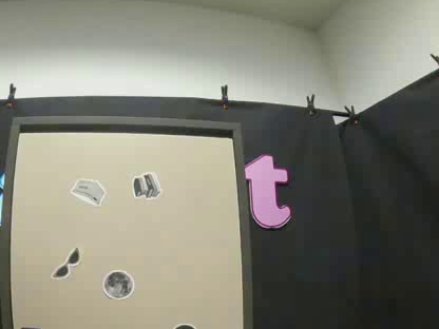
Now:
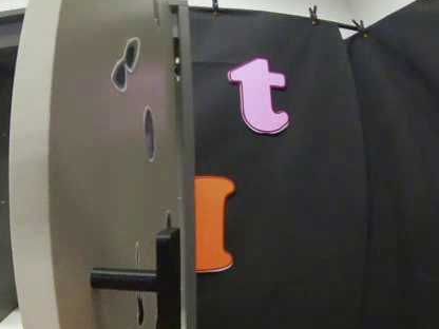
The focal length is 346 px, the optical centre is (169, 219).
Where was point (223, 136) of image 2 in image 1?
hidden
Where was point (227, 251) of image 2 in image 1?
out of view
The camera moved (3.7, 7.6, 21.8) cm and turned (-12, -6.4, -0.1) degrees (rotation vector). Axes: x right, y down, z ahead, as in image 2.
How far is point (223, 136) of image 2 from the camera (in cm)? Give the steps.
Match in image 1: hidden, so can't triangulate
Estimated depth ≈ 91.1 cm
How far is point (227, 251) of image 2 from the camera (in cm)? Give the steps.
Match in image 1: out of view, so can't triangulate
Estimated depth ≈ 92.4 cm
